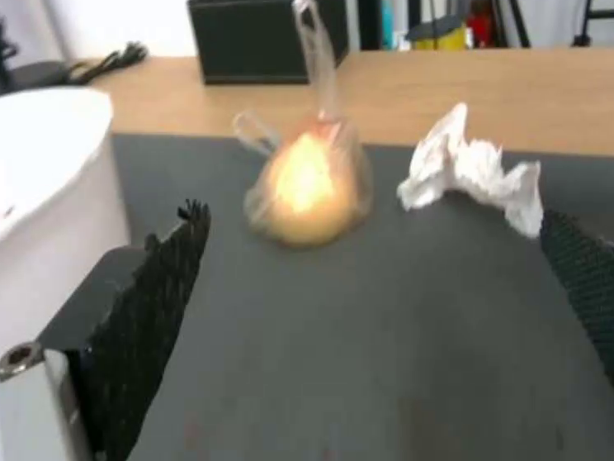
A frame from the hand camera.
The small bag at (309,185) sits 29.9 cm from the camera.
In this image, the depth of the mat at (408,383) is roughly 22.5 cm.
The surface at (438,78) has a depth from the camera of 50.0 cm.
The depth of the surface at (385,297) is 26.9 cm.
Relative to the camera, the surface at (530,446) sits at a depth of 19.0 cm.
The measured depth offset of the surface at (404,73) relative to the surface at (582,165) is 20.3 cm.
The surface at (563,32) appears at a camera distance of 227.7 cm.
